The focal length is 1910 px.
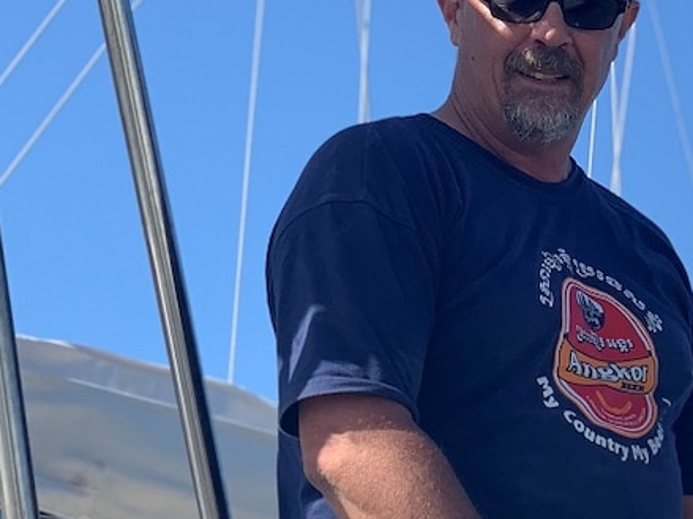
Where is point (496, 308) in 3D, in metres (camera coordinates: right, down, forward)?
(0.15, 0.05, 1.94)

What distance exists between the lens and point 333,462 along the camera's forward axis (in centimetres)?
176

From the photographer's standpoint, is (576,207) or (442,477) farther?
(576,207)

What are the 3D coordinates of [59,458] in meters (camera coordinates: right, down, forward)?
(-0.60, 0.42, 4.07)

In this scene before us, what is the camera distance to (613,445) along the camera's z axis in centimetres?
196

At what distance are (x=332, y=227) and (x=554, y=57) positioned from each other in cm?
40

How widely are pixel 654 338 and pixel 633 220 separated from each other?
26cm

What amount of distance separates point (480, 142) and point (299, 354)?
0.46 m

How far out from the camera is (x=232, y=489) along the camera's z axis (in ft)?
13.6

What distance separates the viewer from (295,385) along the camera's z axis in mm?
1805

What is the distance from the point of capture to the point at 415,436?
1748mm

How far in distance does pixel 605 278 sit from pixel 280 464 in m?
0.41

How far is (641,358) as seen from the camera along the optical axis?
2040 mm

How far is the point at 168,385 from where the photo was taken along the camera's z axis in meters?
4.29

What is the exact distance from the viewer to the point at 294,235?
6.23 feet

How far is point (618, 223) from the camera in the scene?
2.24 metres

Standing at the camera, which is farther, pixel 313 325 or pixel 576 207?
pixel 576 207

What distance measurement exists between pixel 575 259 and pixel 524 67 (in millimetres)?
227

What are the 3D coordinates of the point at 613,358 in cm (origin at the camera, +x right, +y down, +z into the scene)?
(28, 10, 200)

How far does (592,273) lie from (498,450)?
0.90 ft
